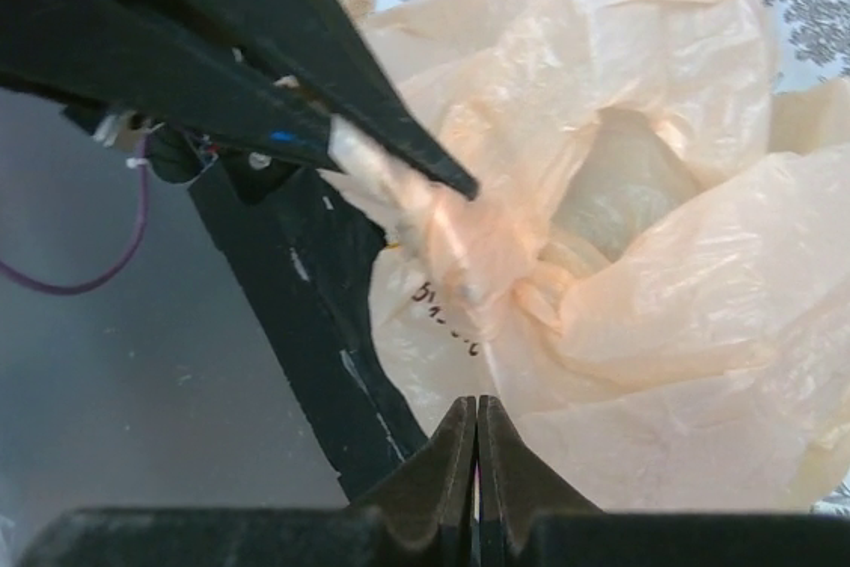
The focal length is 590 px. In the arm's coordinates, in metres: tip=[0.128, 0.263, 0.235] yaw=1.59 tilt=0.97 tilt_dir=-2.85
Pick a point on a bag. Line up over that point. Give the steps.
Bag: pixel (684, 281)
Going straight down, the gripper lands at: (617, 380)
Offset right in the picture ≈ 0.049 m
Offset up in the picture ≈ 0.033 m
Picture right, in the arm's axes = (cos(yaw), sin(yaw)) = (cos(1.59), sin(1.59)) = (-0.019, 1.000)
Picture up, in the arm's axes = (-sin(yaw), cos(yaw)) = (-1.000, -0.019)
Move = offset right * picture right + offset up * picture up = 0.049 * (-0.019, 1.000) + 0.033 * (-1.000, -0.019) = (-0.034, 0.048) m
Goal = tip + move = (0.128, 0.263) + (-0.034, 0.048) = (0.094, 0.311) m
Length of the move = sqrt((-0.034)^2 + 0.048^2) = 0.059 m
Lined up before moving (within 0.02 m)? 0.059 >= 0.02, so no
